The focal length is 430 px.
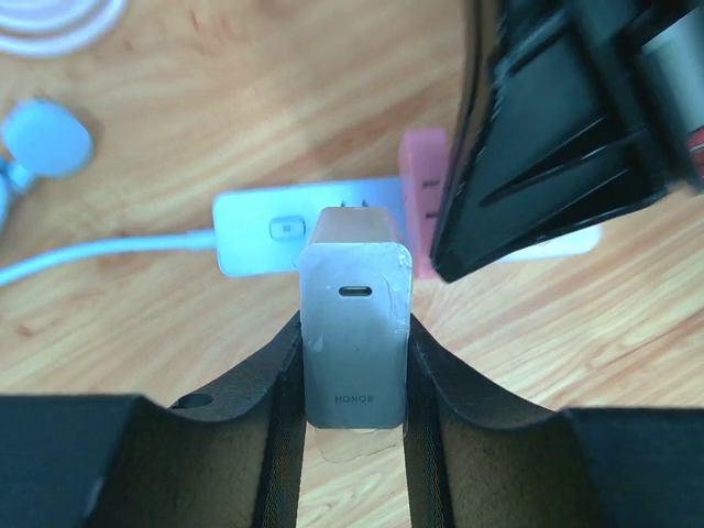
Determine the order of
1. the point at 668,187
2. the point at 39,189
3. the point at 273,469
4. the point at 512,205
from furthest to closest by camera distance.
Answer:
the point at 39,189 → the point at 512,205 → the point at 668,187 → the point at 273,469

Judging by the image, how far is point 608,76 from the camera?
109mm

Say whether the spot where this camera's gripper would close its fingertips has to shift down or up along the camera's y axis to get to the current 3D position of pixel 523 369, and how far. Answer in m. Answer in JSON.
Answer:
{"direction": "down", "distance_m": 0.042}

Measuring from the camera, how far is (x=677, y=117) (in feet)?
0.346

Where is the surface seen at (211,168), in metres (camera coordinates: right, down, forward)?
(-0.086, -0.057, 0.249)

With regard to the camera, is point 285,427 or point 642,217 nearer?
point 285,427

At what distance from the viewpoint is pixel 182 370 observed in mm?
248

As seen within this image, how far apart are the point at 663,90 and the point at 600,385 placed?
21.5cm

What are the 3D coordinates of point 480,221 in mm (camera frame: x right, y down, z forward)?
(43, -16, 152)

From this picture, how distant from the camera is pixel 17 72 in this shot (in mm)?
241

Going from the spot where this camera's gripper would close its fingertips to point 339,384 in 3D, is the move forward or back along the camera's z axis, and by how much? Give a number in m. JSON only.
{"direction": "back", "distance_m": 0.033}

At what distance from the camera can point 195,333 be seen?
0.248 m

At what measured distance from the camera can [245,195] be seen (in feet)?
0.733

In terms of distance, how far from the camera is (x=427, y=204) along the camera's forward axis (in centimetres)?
17.4

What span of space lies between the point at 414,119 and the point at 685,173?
0.165 metres

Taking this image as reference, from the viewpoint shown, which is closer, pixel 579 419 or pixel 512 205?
pixel 579 419

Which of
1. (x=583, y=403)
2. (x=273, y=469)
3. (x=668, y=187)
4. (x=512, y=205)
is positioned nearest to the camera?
(x=273, y=469)

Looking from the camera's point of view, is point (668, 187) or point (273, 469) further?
point (668, 187)

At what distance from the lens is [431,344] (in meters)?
0.114

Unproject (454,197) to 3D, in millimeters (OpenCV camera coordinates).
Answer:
(33, -24, 149)

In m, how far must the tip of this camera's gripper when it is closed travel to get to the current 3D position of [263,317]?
0.116

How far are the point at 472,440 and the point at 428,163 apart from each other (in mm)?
135

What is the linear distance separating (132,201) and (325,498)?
208mm

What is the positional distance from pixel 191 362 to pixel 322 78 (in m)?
0.183

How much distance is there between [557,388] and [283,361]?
0.726 ft

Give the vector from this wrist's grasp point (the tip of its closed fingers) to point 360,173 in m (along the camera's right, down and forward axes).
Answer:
(0.002, -0.076, 0.105)

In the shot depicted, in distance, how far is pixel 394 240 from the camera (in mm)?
109
